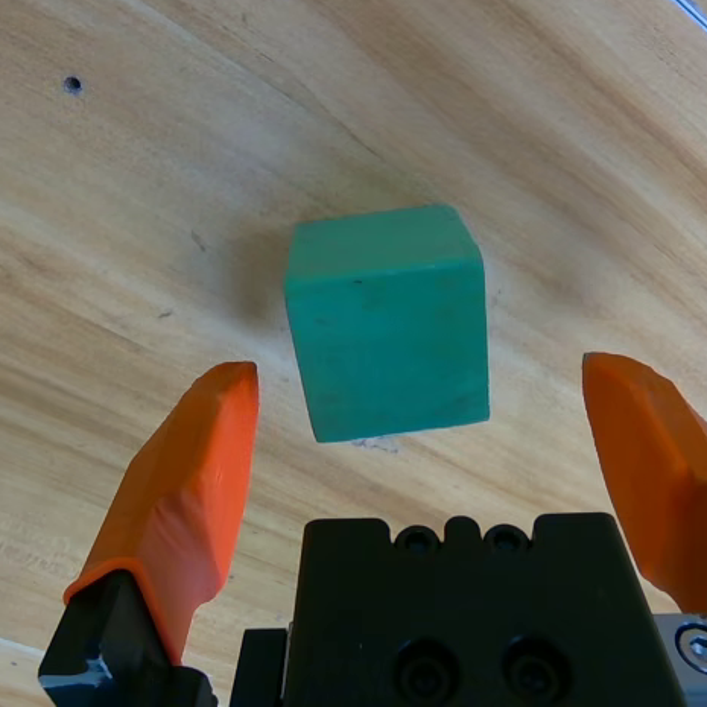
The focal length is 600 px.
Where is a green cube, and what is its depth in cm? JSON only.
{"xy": [383, 288], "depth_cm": 11.9}
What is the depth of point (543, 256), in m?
0.160
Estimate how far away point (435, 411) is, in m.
0.133
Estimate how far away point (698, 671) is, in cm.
6.7
